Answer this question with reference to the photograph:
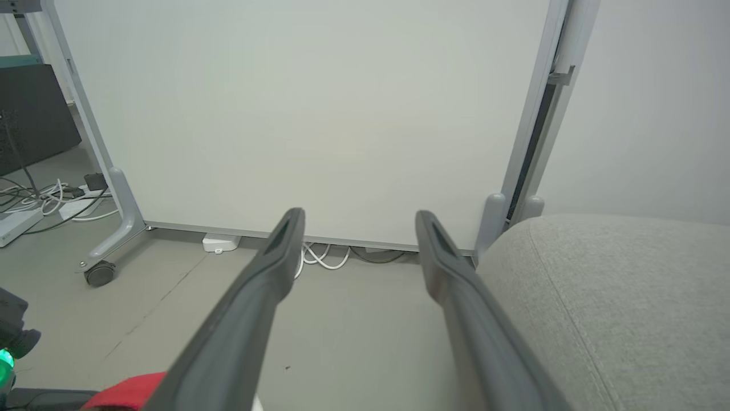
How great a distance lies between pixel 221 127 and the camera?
2.045ft

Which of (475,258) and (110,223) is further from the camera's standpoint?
(110,223)

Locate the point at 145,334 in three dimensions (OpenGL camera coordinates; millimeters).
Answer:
(-456, -275, -572)

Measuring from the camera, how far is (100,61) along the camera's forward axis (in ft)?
1.914

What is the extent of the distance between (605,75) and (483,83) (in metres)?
0.210

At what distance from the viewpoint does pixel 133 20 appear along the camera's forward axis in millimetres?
533

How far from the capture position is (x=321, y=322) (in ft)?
1.998

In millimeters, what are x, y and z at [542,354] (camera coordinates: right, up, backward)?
(146, -122, -220)

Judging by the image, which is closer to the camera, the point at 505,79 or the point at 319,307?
the point at 505,79

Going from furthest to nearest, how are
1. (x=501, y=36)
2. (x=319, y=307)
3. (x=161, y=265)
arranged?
1. (x=161, y=265)
2. (x=319, y=307)
3. (x=501, y=36)

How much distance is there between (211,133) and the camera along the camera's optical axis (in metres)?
0.634

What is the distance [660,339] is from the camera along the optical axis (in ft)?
0.590

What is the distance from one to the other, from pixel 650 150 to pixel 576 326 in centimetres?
54.1

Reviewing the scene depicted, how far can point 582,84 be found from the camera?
0.485 metres

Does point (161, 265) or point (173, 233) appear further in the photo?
point (173, 233)

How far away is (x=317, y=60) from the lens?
0.528 meters

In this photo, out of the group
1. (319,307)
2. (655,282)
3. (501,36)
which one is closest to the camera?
(655,282)

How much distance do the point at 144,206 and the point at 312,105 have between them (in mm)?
592

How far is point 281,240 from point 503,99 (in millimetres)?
559

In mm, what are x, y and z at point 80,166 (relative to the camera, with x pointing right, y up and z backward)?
(-1519, 198, -1445)

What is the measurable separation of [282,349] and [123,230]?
57.9 cm

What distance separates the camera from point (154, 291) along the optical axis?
2.211ft

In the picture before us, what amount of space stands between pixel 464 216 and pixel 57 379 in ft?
2.885
